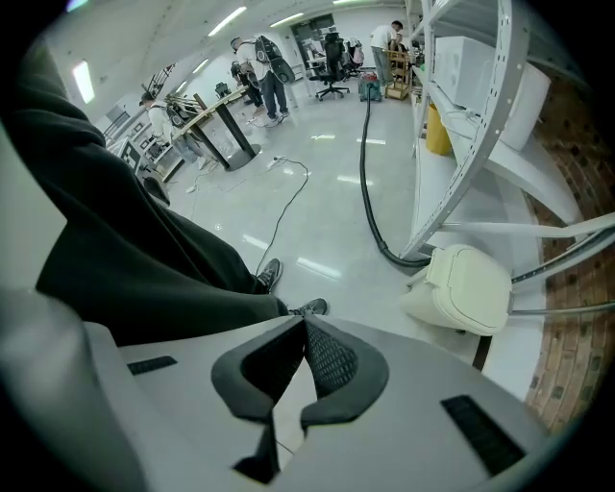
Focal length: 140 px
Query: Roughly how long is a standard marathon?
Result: A standard marathon is about 42.2 kilometres long.
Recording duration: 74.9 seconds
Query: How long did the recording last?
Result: The recording lasted 74.9 seconds.
Query: depth of the spot at pixel <207, 221>
I need it in inches.
Result: Roughly 51.9in
Query: Which is nearer in depth, the spot at pixel <252, 126> or the hose at <363, 174>?
Result: The hose at <363, 174>
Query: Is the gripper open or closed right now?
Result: Slightly open, tips nearly touching
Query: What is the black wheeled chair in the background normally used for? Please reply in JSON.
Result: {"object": "wheeled chair", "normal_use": "sitting at a desk or table"}
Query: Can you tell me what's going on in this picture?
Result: A fisheye view over a gripper shows a bright workroom with a glossy floor, a person in dark trousers close by, and several people standing near tables and shelves in the background.
